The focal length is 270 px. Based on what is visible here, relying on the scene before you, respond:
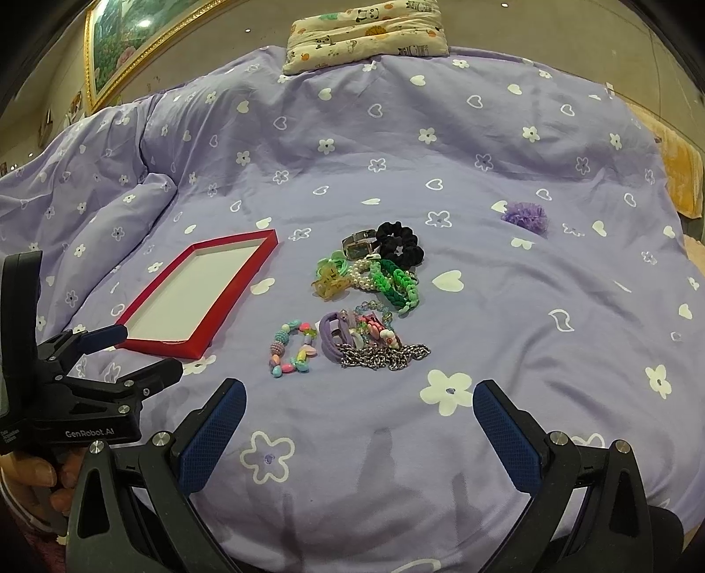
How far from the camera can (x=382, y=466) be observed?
0.153m

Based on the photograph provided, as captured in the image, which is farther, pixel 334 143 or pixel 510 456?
pixel 334 143

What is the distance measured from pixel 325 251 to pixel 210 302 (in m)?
0.190

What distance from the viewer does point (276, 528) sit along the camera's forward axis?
0.129 metres

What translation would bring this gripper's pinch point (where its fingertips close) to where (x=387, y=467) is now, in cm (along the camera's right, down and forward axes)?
(1.8, 7.1, 2.3)

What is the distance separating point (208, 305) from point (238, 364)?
15.5cm

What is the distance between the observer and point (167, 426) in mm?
181

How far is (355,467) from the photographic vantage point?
15.5 centimetres

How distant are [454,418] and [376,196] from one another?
1.450 ft

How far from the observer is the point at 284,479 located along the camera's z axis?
153 millimetres

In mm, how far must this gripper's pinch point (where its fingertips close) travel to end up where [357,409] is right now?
73

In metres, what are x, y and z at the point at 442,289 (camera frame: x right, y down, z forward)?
(0.094, -0.014, 0.294)

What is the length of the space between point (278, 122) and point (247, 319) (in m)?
0.554

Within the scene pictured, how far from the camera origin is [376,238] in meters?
0.367

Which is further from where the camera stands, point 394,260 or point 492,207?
point 492,207

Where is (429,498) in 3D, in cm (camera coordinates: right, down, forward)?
(4.4, 12.2, 13.2)

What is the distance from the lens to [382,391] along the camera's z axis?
200 mm

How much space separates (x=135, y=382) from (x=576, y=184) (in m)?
0.744

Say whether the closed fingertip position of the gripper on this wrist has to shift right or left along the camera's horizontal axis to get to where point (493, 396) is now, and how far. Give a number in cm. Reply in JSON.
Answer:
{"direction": "right", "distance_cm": 5.1}

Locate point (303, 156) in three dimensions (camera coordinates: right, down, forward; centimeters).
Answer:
(-13.8, -36.6, 60.0)

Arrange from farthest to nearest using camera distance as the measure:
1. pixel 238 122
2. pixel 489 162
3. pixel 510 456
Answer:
pixel 238 122 > pixel 489 162 > pixel 510 456

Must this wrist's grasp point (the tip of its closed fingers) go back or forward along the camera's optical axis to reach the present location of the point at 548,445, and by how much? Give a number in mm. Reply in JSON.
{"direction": "back", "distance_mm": 70}

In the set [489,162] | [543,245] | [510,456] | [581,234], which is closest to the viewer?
[510,456]

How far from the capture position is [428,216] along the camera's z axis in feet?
1.388

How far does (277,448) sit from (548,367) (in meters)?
0.226

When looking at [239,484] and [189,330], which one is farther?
[189,330]

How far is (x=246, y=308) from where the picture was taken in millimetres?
323
